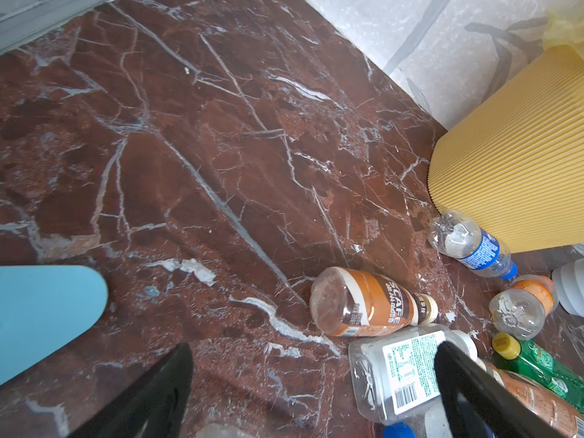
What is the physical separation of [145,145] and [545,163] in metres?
0.438

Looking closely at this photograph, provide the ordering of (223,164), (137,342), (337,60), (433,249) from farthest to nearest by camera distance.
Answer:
(337,60), (433,249), (223,164), (137,342)

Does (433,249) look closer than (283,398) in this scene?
No

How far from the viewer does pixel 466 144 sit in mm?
364

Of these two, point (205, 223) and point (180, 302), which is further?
point (205, 223)

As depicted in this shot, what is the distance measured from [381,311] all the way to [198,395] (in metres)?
0.163

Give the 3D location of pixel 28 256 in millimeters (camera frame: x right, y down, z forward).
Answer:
(-184, 25, 192)

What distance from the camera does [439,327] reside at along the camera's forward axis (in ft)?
0.866

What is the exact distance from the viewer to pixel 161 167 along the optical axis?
9.71 inches

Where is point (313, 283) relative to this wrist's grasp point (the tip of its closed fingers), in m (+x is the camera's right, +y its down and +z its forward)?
(0.014, 0.010, 0.152)

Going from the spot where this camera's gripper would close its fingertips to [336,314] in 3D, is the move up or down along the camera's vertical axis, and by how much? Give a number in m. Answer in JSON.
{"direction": "down", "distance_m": 0.026}

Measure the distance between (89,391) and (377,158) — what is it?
15.36 inches

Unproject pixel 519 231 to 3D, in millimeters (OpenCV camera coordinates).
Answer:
(341, 18, 337)

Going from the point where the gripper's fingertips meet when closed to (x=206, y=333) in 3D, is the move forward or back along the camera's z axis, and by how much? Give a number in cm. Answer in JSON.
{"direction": "forward", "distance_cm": 12.1}

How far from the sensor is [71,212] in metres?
0.209

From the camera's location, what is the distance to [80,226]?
20.8 centimetres

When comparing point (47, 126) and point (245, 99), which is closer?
point (47, 126)

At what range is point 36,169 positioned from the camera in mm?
210

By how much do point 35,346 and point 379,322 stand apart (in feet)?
0.802

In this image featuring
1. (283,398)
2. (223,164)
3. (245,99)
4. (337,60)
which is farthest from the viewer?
(337,60)

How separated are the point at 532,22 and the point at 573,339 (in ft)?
1.829

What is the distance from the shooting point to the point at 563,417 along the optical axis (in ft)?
0.876

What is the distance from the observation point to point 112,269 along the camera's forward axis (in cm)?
20.7

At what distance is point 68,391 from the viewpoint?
0.176 meters

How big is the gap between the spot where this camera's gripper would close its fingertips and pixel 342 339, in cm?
18.6

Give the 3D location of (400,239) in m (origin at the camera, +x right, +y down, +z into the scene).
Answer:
(0.156, 0.028, 0.340)

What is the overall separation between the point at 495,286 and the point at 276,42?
51.7 centimetres
